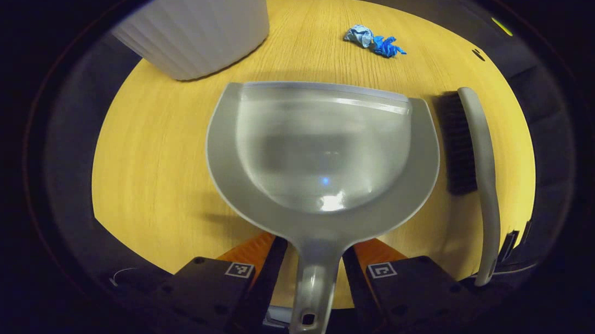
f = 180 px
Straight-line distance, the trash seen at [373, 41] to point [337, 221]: 25.4cm.
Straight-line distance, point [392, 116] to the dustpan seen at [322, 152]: 8.3cm.
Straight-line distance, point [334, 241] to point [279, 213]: 5.2cm.
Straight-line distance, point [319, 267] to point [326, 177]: 8.5cm.
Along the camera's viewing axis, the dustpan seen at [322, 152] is 15.6cm out.
